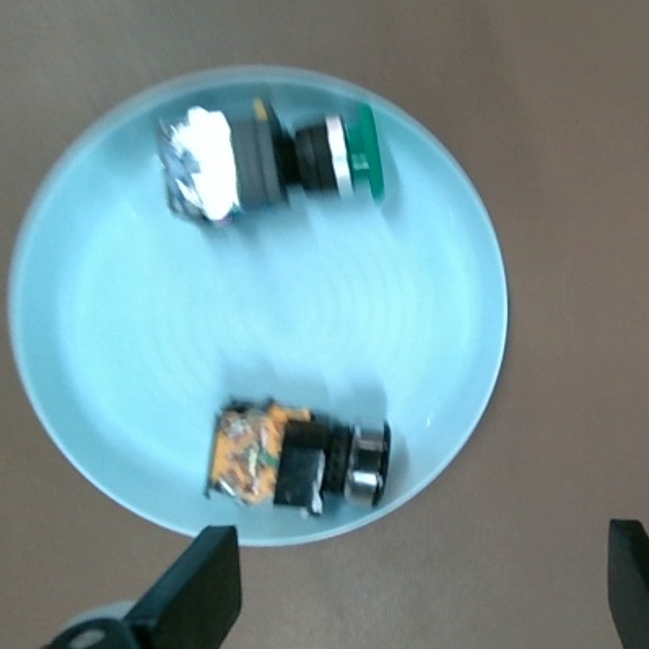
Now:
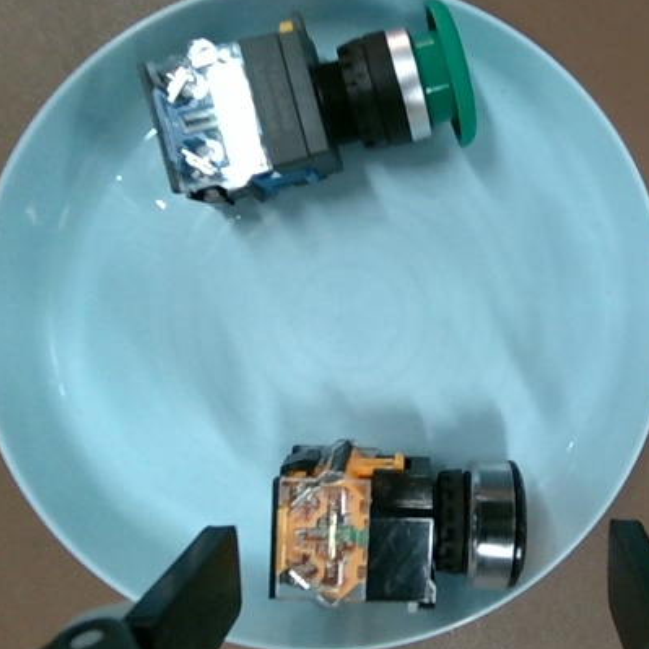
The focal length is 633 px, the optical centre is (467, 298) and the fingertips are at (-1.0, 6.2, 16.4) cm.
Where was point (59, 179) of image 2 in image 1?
[84, 192]
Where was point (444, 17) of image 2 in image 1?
[368, 117]
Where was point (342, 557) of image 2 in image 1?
[259, 475]
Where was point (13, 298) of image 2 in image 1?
[42, 273]
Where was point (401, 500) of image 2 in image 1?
[304, 440]
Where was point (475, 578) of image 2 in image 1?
[349, 497]
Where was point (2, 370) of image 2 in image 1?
[30, 324]
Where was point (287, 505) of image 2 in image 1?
[223, 432]
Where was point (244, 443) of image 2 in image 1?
[195, 390]
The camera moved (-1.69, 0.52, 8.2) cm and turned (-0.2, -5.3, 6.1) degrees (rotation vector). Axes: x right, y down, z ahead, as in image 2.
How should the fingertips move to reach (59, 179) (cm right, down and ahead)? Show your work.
In image 1: (84, 192)
Lens distortion: small
Corrected for the turn = (84, 192) rotated by (0.2, 5.3, -6.1) degrees = (151, 231)
Parallax in x = 151 − 59 = 92 px
Pixels from centre = 151 − 467 = -316 px
Depth = (focal length × move right − pixels from centre × move ahead) / parallax = (633 × (-1.69) − (-316) × 8.2) / 92 = (-1069.77 − (-2591.2)) / 92 = 1521.43 / 92 = 16.5 cm
Right of the camera ≈ -10.8 cm
Down from the camera ≈ -3.1 cm
From the fingertips = (right, down, depth) − fingertips = (-10.8, -3.1, 16.5) − (-1.0, 6.2, 16.4) = (-9.8, -9.3, 0.1) cm
Between the fingers? no
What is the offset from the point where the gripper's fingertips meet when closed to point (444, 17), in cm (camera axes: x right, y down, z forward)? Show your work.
In image 1: (368, 117)
Lens distortion: small
Corrected for the turn = (368, 117) rotated by (0.2, 5.3, -6.1) degrees = (409, 125)
Parallax in y = 125 − 17 = 108 px
Pixels from centre = 125 − 298 = -173 px
Depth = (focal length × move down − pixels from centre × move ahead) / parallax = (633 × 0.52 − (-173) × 8.2) / 108 = (329.16 − (-1418.6)) / 108 = 1747.76 / 108 = 16.2 cm
Right of the camera = (x − centre x) × depth / focal length = (444 − 467) × 16.2 / 633 = -0.6 cm
Down from the camera = (y − centre y) × depth / focal length = (17 − 298) × 16.2 / 633 = -7.2 cm
From the fingertips = (right, down, depth) − fingertips = (-0.6, -7.2, 16.2) − (-1.0, 6.2, 16.4) = (0.4, -13.4, -0.2) cm
Between the fingers? no
